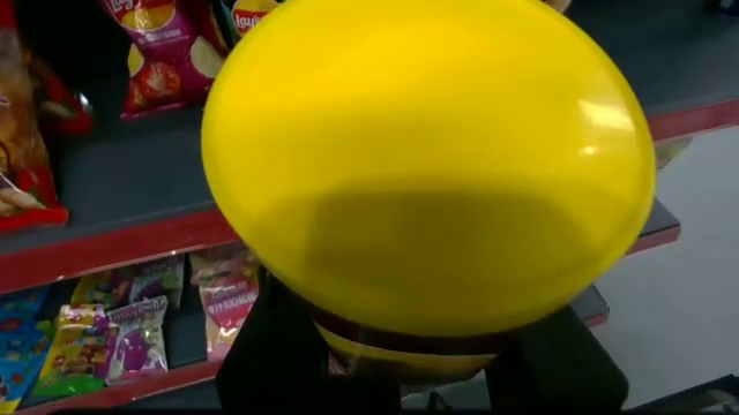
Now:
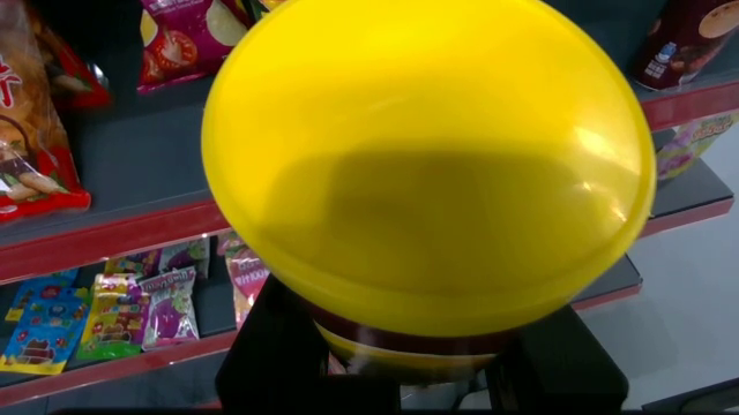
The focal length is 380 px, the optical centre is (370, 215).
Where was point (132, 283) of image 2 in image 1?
[99, 313]
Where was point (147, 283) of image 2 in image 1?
[116, 313]
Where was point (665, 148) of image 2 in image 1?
hidden
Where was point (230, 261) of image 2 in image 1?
[203, 289]
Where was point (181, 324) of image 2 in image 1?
[150, 355]
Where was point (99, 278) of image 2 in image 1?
[65, 309]
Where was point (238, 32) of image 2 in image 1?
[219, 64]
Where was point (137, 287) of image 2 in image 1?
[105, 318]
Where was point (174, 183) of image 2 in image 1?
[153, 201]
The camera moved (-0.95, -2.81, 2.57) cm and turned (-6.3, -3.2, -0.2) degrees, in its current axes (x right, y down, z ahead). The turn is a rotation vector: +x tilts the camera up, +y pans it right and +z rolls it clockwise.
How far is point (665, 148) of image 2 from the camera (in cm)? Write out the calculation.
In image 1: hidden, so can't triangulate
Estimated depth: about 77.4 cm
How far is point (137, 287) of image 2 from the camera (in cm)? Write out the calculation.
In image 1: (105, 318)
Lens distortion: small
Without the rotation = (105, 318) rotated by (6.3, 3.2, 0.2) degrees = (141, 271)
Parallax in y = 271 - 287 = -16 px
Pixels from centre = 271 - 215 = 56 px
Depth = (focal length * move down - pixels from centre * move ahead) / parallax = (380 * (-2.81) - 56 * 2.57) / (-16) = (-1067.8 - 143.92) / (-16) = -1211.72 / (-16) = 75.7 cm
